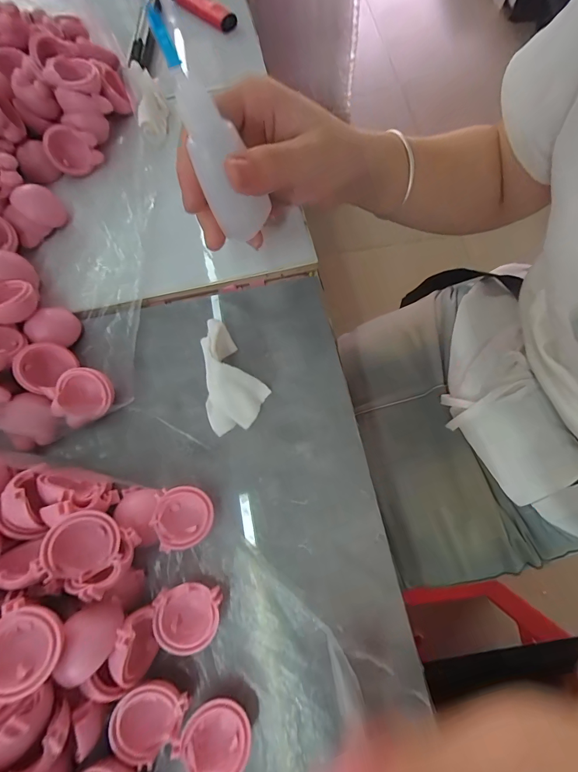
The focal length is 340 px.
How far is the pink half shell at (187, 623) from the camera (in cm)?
16.5
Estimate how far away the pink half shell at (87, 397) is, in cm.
19.5
